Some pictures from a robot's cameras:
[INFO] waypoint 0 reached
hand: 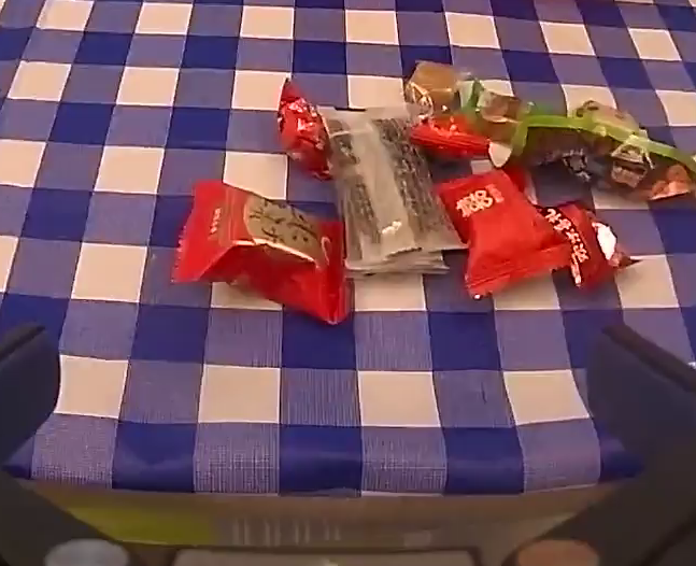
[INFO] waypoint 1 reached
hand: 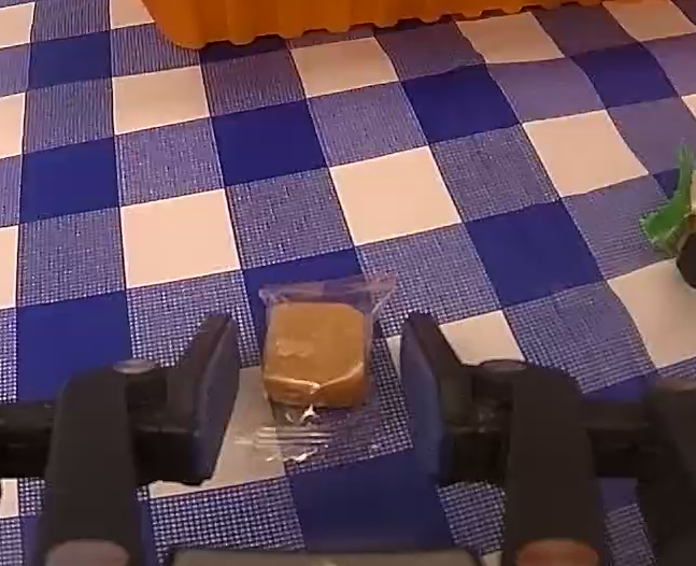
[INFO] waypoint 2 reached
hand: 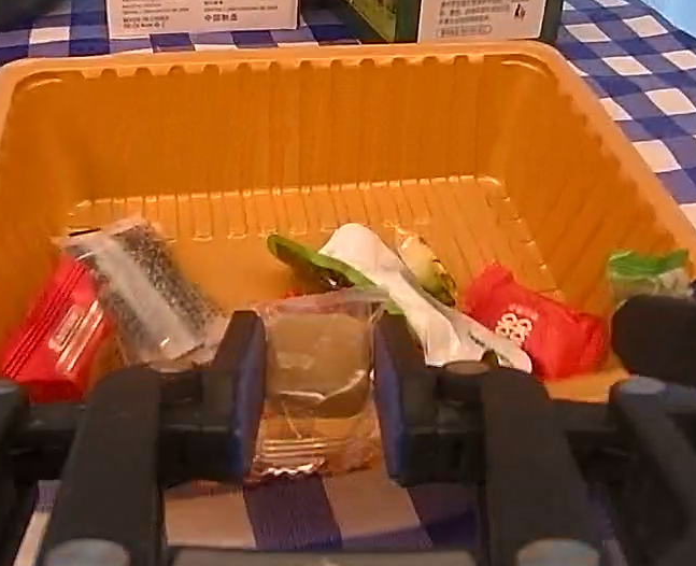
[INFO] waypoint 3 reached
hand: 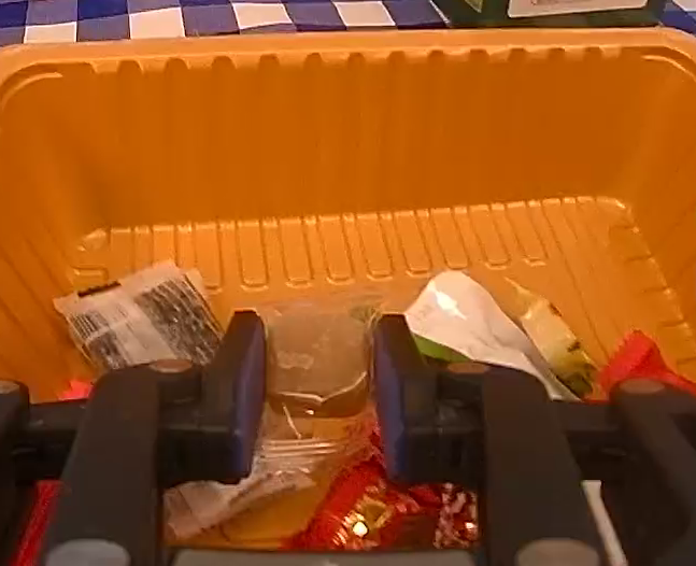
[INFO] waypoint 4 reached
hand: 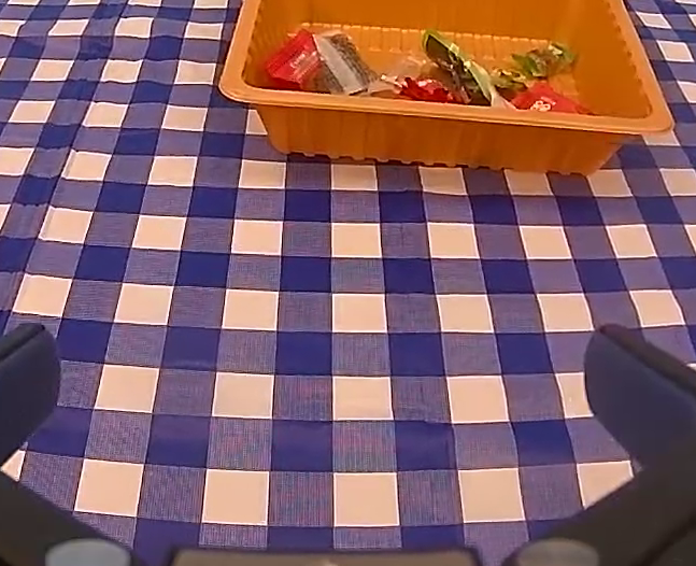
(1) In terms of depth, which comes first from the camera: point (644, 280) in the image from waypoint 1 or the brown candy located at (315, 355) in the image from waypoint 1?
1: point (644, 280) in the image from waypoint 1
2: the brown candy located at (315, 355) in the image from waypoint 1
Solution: 2
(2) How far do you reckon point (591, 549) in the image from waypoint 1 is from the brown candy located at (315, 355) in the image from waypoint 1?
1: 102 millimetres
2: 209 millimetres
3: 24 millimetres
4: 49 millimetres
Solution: 1
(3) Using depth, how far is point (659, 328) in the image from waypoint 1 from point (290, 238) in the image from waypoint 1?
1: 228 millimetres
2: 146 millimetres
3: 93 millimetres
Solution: 3
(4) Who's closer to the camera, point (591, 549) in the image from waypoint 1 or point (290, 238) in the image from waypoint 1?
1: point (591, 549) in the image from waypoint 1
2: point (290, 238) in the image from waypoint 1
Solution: 1
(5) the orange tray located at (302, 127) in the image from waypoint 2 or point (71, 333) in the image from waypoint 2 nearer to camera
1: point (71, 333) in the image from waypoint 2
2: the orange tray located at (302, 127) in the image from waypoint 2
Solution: 1
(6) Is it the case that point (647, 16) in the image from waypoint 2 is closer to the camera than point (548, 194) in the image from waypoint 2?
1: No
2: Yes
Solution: 1
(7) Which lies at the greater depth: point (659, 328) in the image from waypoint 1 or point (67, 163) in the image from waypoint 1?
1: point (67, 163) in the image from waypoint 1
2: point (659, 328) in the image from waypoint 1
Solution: 1
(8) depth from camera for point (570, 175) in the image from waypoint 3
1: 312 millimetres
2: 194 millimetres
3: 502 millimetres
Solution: 1
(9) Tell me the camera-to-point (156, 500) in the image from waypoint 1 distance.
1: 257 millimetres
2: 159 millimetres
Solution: 2
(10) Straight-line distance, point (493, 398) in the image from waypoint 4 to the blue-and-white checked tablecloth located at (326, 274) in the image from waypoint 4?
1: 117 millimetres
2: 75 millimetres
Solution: 1
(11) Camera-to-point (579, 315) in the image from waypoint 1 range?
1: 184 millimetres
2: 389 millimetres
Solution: 1
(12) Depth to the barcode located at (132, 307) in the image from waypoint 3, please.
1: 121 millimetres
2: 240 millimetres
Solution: 2
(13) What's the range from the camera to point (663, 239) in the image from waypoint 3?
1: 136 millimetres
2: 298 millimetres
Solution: 2
